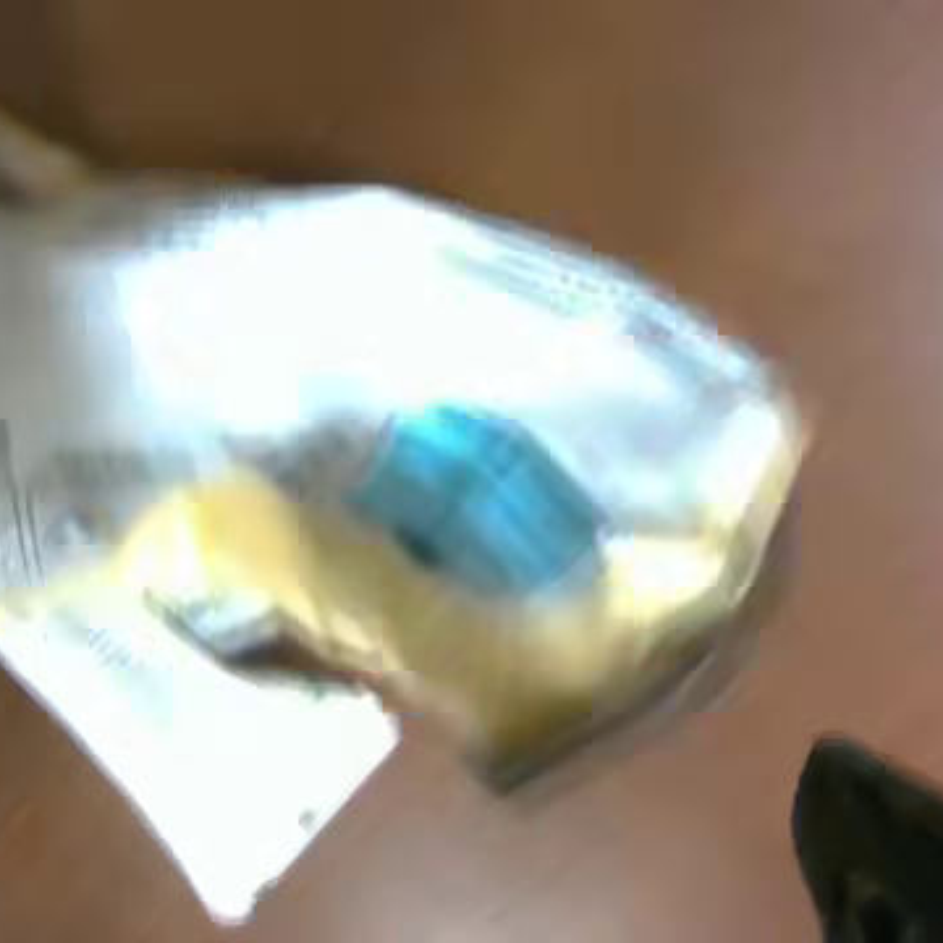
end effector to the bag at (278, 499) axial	0.086 metres
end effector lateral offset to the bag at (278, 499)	0.020 metres to the left
